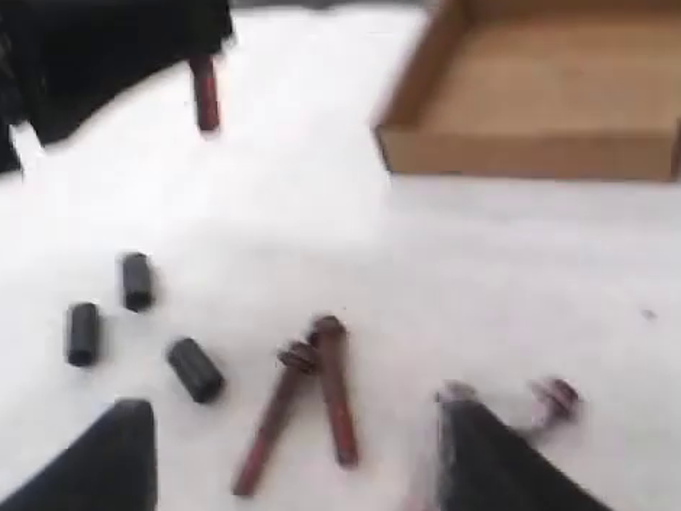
how about point <387, 500>, is it farther than 22 in from the camera
No
Please report the distance between the lens and point <45, 65>. In inches, please. A rough figure will do. Leave out the unit.
8
Point <323, 459> vs point <178, 119>, which is nearer the lens?
point <323, 459>
Along the viewing direction, how far away is point <432, 507> (inches)? A rough figure will do. Leave out the unit.
11
Work out how far point <336, 353> is from the camera's viewpoint. In inches, please. A rough figure will do. Leave out the unit.
13
What's the as-the-crow-flies distance from point <178, 119> to point <323, 459> (inches)? A rough figure will do. Leave out the unit.
12
